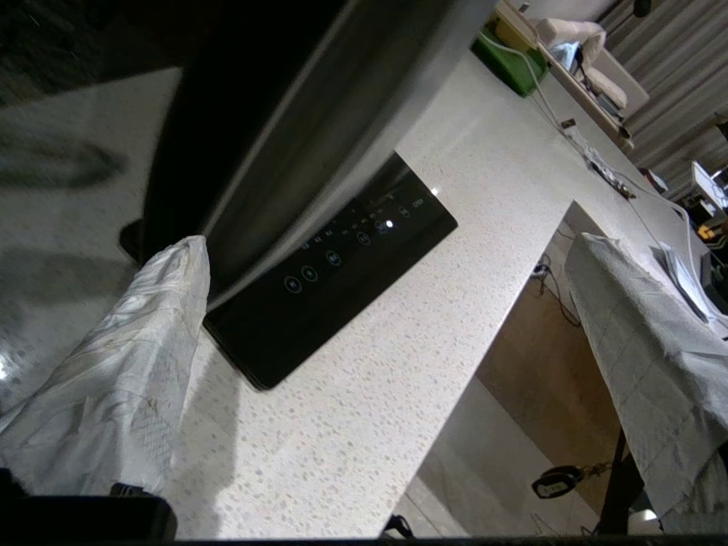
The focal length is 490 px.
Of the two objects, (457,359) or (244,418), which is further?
(457,359)

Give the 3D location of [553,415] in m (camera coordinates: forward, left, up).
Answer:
(1.808, -0.692, -0.522)

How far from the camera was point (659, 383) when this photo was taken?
87mm

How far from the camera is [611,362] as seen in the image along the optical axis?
4.07 inches

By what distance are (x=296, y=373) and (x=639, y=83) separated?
3534 mm

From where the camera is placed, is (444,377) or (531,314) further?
(531,314)

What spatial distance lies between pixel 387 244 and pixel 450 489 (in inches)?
44.51

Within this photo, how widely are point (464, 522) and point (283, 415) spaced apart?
1257mm

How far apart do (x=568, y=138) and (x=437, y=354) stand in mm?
712

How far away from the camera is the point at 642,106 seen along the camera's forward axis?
3.124m

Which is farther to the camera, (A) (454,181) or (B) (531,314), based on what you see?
(B) (531,314)

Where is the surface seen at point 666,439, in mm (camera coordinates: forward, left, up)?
(84, -51, -28)

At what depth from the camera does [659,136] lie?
10.313ft

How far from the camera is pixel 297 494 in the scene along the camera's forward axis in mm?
234

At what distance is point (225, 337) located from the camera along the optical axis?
0.253m

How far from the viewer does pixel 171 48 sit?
1.147 ft

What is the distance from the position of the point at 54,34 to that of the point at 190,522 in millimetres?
291

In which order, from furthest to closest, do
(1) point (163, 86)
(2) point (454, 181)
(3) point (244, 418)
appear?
(2) point (454, 181)
(1) point (163, 86)
(3) point (244, 418)

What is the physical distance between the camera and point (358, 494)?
0.256 meters

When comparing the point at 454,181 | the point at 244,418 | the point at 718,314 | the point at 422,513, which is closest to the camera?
the point at 244,418

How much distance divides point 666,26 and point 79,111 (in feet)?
11.605

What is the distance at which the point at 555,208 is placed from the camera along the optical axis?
0.681 metres

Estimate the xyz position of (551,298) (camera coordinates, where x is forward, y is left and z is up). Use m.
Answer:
(2.233, -0.840, -0.115)
